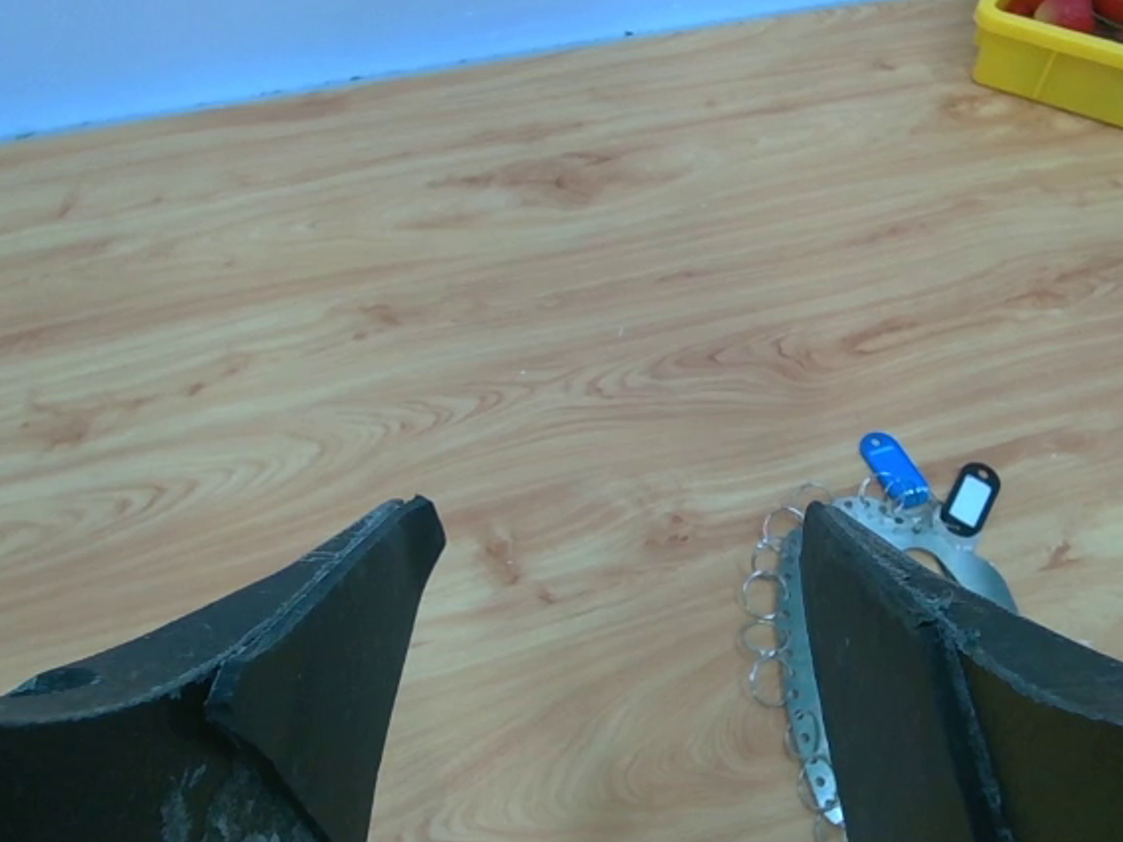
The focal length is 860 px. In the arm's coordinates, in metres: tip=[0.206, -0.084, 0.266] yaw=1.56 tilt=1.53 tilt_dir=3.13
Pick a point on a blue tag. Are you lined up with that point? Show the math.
Blue tag: pixel (882, 453)
Spot straight below the gripper: (615, 825)
Offset right in the picture ≈ 0.144 m
Offset up in the picture ≈ 0.184 m
Picture right, in the arm's axes = (cos(yaw), sin(yaw)) = (cos(1.56), sin(1.56)) = (0.011, 1.000)
Picture up, in the arm's axes = (-sin(yaw), cos(yaw)) = (-1.000, 0.011)
Move = offset right × picture right + offset up × picture up = 0.144 × (0.011, 1.000) + 0.184 × (-1.000, 0.011) = (-0.182, 0.146) m
Goal = tip + move = (0.206, -0.084) + (-0.182, 0.146) = (0.024, 0.062) m
Length of the move = √((-0.182)² + 0.146²) = 0.233 m
Lined up (within 0.02 m)? 0.233 ≥ 0.02, so no
